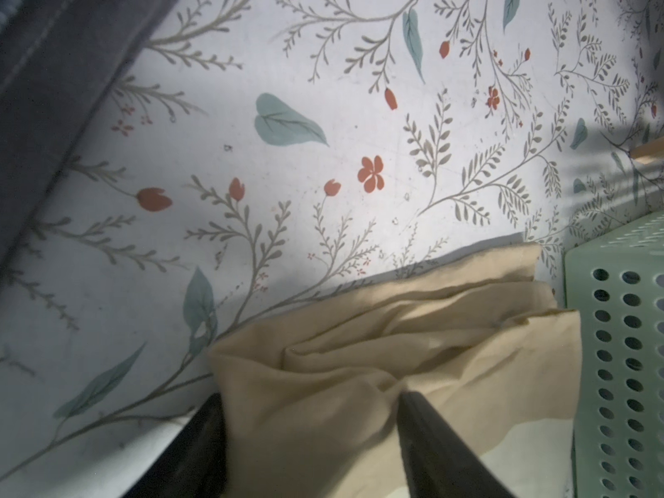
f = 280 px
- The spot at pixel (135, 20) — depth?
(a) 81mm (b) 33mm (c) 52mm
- a
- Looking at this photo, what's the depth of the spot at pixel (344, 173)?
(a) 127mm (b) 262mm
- a
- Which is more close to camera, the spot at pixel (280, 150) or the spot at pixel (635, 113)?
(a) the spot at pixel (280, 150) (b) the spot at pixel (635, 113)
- a
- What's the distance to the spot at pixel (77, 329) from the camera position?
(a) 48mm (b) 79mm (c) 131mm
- b
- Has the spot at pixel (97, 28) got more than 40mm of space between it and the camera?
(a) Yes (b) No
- a
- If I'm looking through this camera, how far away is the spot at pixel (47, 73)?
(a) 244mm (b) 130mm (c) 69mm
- c
